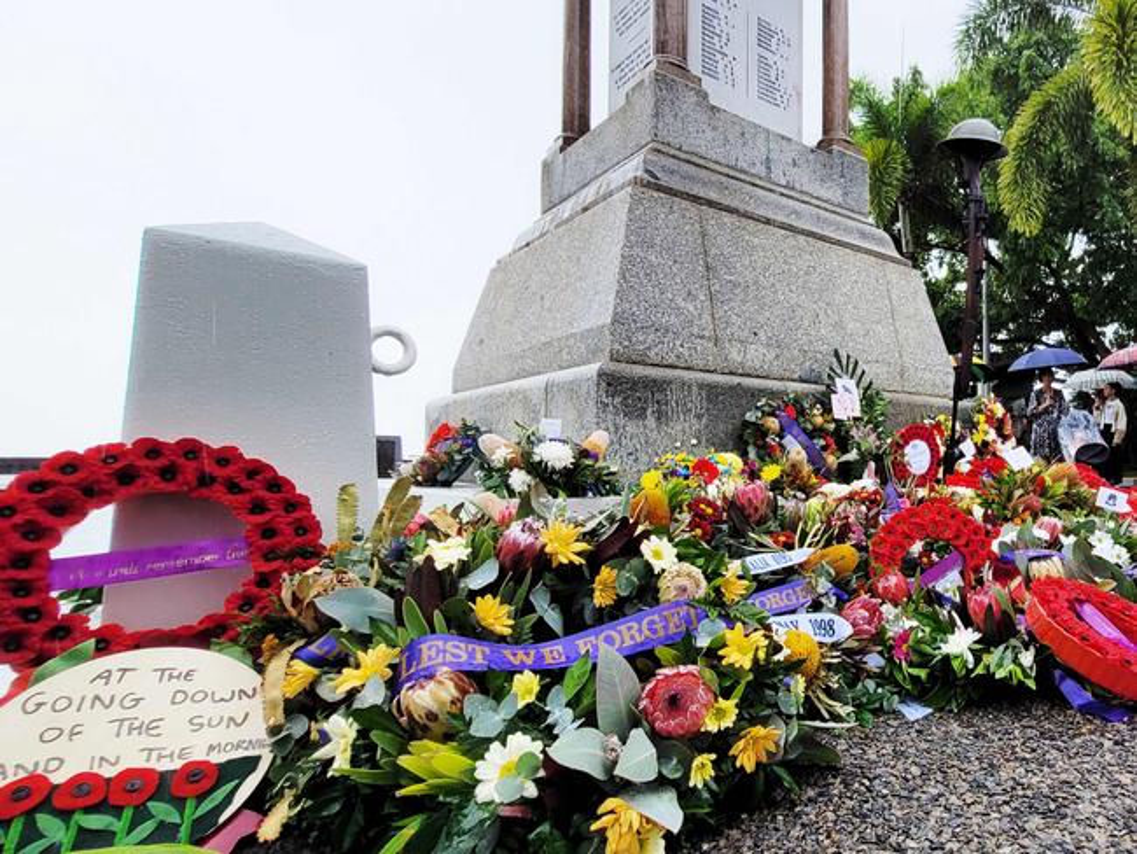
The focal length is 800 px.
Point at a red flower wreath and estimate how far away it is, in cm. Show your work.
Location: (934, 529)
Edge pixels: (873, 538), (989, 538)
Apparent size = 989 - 873 = 116 px
Physical size ≈ 34.0 cm
Distance = focal length × physical size / apparent size = 800 × 34.0 / 116 = 234.5 cm
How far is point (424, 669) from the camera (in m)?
1.50
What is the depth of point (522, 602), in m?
1.69
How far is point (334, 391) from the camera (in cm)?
229.4
